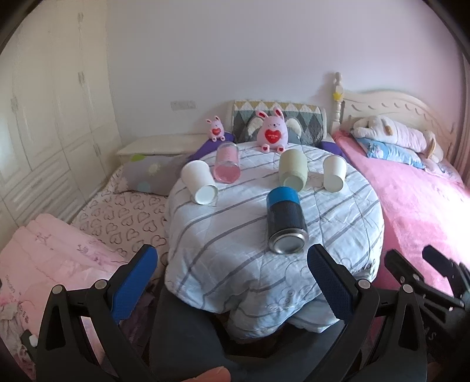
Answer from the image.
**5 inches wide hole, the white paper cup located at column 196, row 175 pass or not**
Yes

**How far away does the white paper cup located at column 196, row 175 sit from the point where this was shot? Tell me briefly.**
Somewhere near 15.1 inches.

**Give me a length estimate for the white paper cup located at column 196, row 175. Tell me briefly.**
Probably 4.1 inches.

